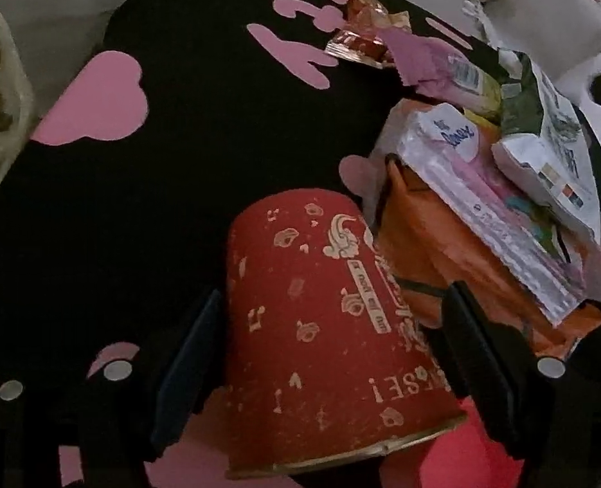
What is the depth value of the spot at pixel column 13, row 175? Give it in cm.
13.7 cm
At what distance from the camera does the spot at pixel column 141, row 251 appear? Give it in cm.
14.8 cm
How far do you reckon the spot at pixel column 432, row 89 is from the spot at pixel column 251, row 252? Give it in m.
0.162 m
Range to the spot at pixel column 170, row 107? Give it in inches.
7.2 in
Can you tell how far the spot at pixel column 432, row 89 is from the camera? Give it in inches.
8.4 in
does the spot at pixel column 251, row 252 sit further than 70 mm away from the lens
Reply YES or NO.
YES
